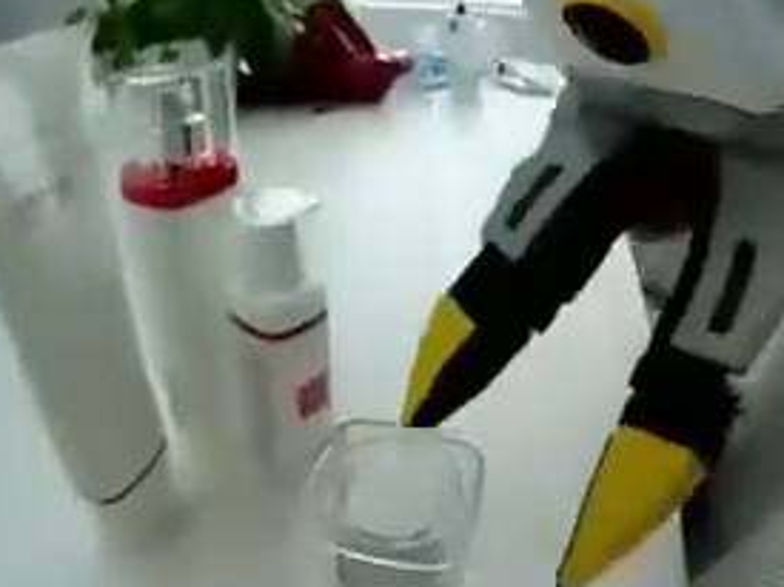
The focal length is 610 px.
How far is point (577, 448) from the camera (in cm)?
27.2
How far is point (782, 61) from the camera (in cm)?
9.5
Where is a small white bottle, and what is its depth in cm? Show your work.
Location: (277, 297)
Opposite edges: (239, 336), (327, 330)
Size in pixels = √((327 − 239)² + (336 − 330)²) = 88 px
Physical size ≈ 3.0 cm
Depth = focal length × physical size ÷ size in pixels = 610 × 3.0 ÷ 88 = 20.8 cm
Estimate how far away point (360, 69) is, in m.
0.88
